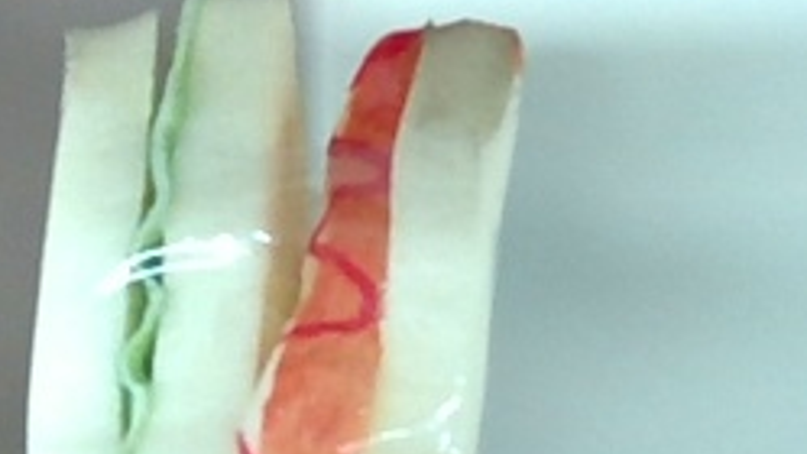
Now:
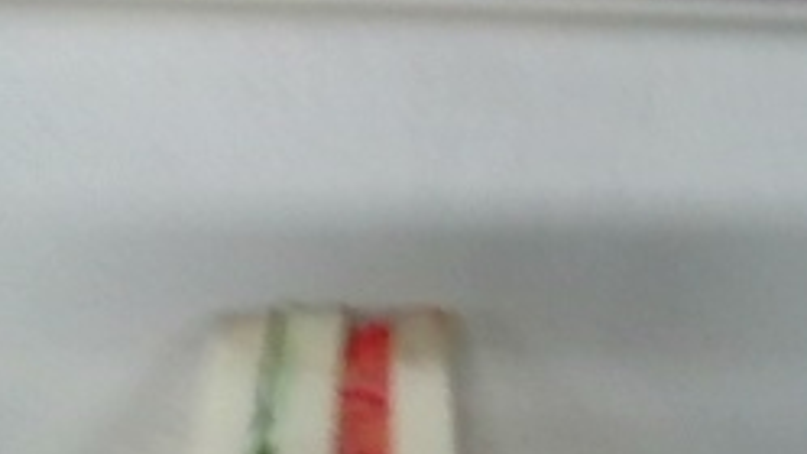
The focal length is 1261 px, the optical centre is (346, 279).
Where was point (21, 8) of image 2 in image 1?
out of view
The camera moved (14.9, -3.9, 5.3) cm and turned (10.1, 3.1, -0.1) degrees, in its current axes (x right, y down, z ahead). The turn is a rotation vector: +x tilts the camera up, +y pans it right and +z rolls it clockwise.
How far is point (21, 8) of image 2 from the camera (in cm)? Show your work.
Same point in image 1: out of view, so can't triangulate
Depth ≈ 25.4 cm
